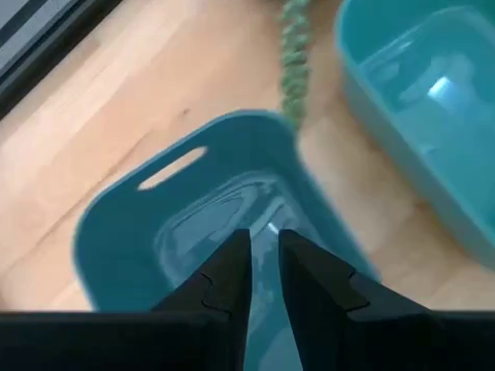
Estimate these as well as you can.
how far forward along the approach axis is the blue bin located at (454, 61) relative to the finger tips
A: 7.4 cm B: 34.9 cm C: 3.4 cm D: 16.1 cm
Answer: D
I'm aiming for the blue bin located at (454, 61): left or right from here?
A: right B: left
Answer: A
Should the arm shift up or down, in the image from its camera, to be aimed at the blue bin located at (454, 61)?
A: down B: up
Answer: B
